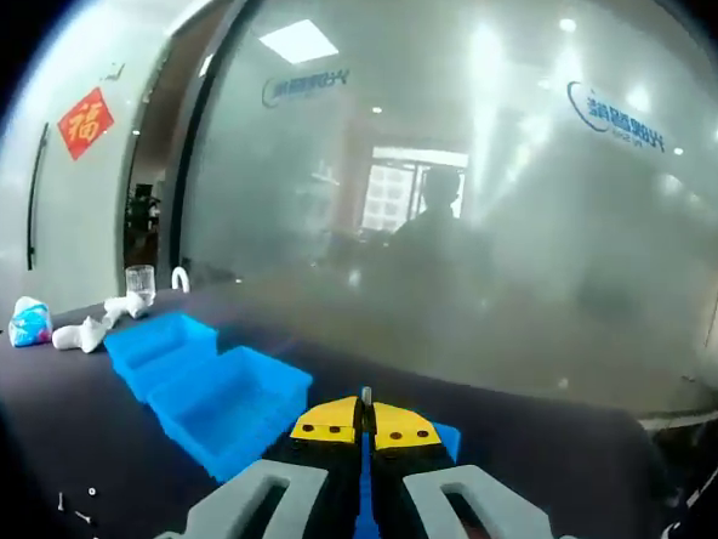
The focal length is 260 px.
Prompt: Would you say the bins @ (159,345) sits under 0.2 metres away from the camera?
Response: No.

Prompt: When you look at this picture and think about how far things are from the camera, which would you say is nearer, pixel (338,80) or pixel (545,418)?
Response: Pixel (545,418).

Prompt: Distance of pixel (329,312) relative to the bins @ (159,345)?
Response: ~0.325 metres.

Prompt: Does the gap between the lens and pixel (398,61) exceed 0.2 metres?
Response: Yes.

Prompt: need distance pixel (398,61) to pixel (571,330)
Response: ~0.588 metres.

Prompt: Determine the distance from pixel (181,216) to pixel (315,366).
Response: ~0.645 metres.

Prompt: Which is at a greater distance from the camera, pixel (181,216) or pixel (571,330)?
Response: Pixel (181,216).

